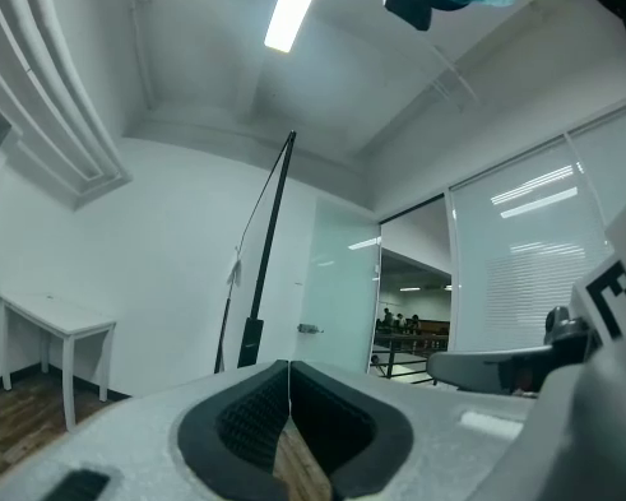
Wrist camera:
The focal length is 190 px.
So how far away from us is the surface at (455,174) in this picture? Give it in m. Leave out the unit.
1.67
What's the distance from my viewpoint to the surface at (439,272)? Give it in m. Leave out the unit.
3.22
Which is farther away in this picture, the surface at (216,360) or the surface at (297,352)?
surface at (297,352)
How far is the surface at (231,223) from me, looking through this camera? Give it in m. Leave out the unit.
1.68
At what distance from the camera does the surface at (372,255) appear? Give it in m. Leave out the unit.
2.24
